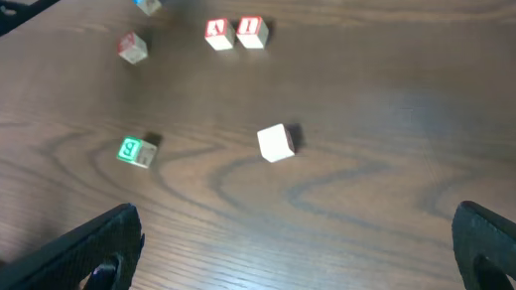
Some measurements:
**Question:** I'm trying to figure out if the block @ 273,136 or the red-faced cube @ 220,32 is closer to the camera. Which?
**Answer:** block

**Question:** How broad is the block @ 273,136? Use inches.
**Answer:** 1.3

